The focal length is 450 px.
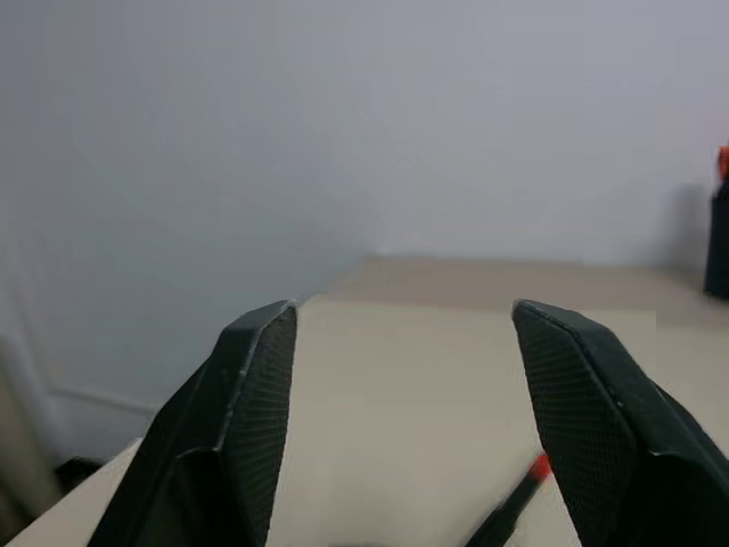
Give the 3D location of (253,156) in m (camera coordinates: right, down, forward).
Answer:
(-0.206, -0.220, 0.825)

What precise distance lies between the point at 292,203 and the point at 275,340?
0.77 m

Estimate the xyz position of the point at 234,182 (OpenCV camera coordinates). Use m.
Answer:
(-0.250, -0.178, 0.854)

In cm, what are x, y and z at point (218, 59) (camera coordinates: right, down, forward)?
(-26.1, -38.4, 78.9)

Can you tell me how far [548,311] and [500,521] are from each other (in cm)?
20.8

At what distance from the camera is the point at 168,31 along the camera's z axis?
800 millimetres

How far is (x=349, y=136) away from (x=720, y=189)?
0.53m

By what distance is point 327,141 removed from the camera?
782 mm

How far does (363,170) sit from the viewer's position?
78.0 centimetres

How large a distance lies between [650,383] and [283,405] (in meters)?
0.06

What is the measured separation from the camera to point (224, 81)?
0.80 m

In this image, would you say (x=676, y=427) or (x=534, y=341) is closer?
(x=676, y=427)

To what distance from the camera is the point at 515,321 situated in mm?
104

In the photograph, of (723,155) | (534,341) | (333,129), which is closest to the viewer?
(534,341)

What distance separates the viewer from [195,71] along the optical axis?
809 millimetres

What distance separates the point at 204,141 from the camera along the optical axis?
844 mm

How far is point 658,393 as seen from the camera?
2.50 inches

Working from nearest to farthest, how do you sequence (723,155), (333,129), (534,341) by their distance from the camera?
1. (534,341)
2. (723,155)
3. (333,129)

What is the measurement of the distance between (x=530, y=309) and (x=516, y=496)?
21.4 cm

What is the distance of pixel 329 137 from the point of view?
30.62 inches

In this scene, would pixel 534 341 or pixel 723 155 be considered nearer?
pixel 534 341

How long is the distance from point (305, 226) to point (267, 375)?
2.560ft

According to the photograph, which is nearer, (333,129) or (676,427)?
(676,427)
